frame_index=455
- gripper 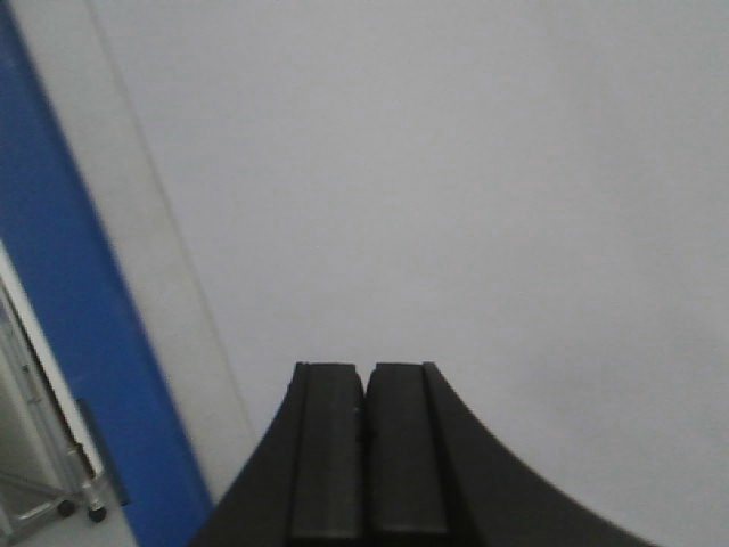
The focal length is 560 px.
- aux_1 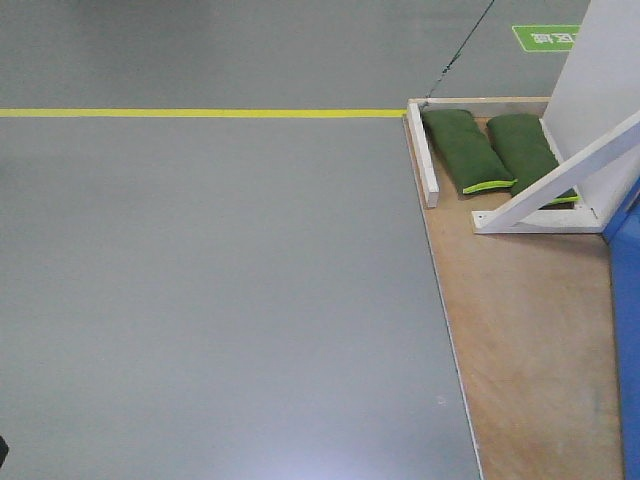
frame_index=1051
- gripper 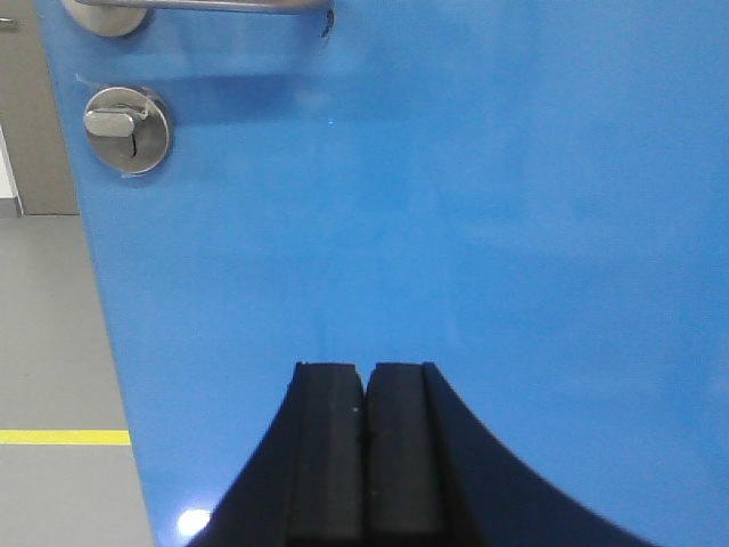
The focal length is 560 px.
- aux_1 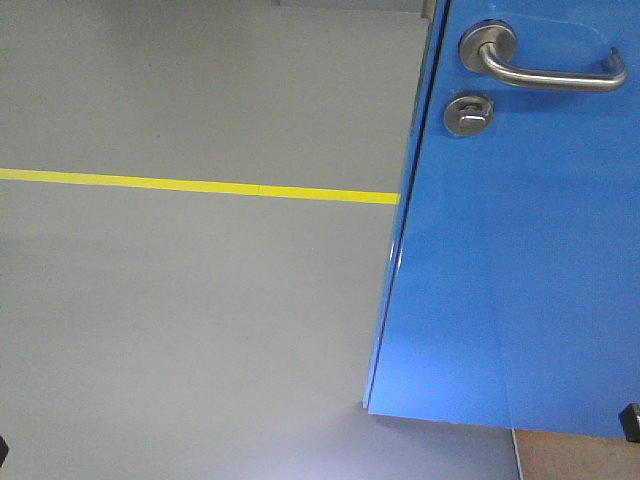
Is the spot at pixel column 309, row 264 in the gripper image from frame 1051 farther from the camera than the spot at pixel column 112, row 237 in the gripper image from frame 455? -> yes
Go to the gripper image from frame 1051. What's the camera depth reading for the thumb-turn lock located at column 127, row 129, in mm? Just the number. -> 336
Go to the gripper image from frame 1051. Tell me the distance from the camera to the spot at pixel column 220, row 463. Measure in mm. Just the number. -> 462
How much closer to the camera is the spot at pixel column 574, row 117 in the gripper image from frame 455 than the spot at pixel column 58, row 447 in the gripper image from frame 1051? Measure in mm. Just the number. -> 1272
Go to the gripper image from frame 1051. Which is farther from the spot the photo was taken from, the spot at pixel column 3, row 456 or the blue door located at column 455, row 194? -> spot at pixel column 3, row 456
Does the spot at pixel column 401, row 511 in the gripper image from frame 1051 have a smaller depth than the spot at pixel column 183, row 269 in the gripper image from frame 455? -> yes
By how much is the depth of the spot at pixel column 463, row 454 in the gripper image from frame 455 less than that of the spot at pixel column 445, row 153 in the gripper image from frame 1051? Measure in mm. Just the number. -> 270
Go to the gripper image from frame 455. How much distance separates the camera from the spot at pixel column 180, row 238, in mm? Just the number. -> 314
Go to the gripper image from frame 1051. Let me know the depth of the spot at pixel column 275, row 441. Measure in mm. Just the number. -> 91
